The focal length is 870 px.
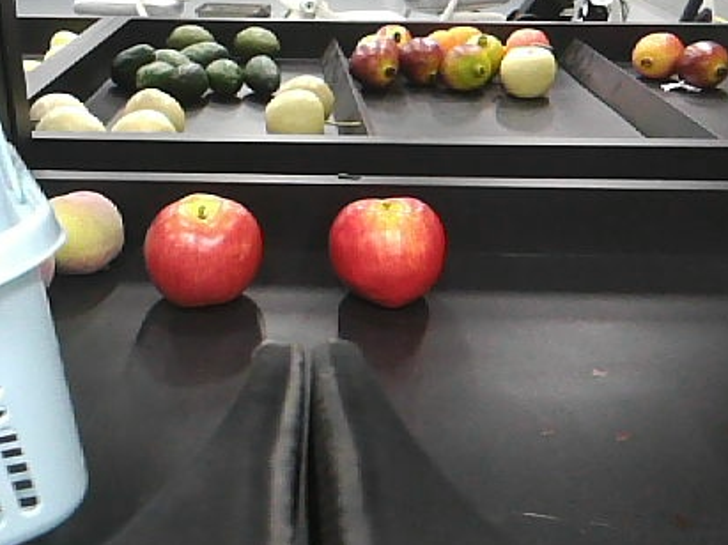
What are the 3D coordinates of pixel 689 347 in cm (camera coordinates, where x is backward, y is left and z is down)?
(-70.0, -24.8, 5.6)

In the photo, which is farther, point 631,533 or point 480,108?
point 480,108

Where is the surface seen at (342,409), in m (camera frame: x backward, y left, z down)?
(-0.098, 0.002, 0.015)

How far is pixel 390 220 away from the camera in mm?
714

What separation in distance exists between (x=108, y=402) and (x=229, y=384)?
0.08 m

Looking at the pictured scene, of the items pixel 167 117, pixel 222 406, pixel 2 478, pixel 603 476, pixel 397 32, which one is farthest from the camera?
pixel 397 32

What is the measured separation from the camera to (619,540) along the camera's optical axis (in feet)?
1.67

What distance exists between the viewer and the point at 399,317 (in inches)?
28.78

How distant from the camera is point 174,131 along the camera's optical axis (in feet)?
3.24

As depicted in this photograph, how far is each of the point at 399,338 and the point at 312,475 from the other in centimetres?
59.2

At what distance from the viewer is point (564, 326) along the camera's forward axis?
0.73 metres

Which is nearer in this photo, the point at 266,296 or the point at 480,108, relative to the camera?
the point at 266,296

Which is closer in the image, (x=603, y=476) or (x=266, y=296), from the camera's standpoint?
(x=603, y=476)

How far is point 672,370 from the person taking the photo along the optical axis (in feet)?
2.20

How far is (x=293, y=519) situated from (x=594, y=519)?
0.47 m

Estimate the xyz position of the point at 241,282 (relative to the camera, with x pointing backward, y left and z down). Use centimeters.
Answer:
(-72.1, 10.1, 0.8)

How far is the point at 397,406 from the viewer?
61.7cm

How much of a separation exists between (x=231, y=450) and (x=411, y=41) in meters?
1.36

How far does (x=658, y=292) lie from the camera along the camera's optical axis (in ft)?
2.56

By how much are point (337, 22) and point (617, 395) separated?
3.444 feet

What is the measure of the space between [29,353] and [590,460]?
349 millimetres

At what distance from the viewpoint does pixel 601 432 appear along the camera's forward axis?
1.958ft

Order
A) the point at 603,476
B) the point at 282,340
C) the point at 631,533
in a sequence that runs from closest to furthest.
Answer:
the point at 631,533 → the point at 603,476 → the point at 282,340
